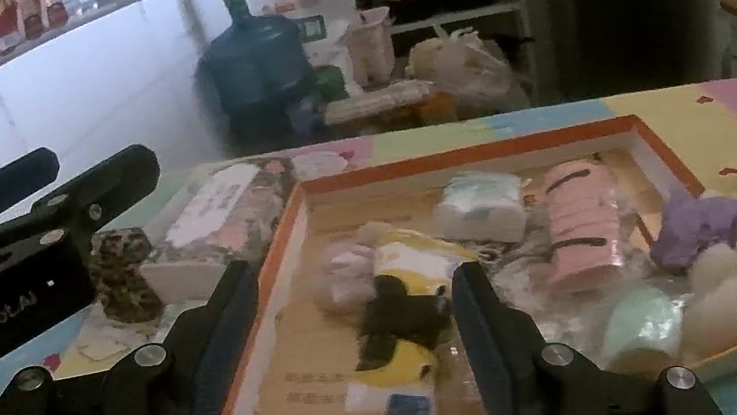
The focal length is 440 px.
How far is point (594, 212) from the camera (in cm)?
21.0
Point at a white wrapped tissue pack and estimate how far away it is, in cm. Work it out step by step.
Pixel: (480, 211)
Opposite edges: (437, 205), (525, 209)
Apparent size = √((525 − 437)² + (209 − 205)²) = 88 px
Physical size ≈ 5.2 cm
Distance = focal length × physical size ÷ apparent size = 440 × 5.2 ÷ 88 = 26.0 cm
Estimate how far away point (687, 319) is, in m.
0.152
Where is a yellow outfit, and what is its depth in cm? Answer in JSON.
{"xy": [403, 309], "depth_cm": 19.8}
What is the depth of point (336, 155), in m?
0.470
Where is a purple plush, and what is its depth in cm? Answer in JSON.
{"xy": [698, 232], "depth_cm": 17.3}
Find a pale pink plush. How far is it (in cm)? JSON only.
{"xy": [347, 274], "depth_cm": 25.2}
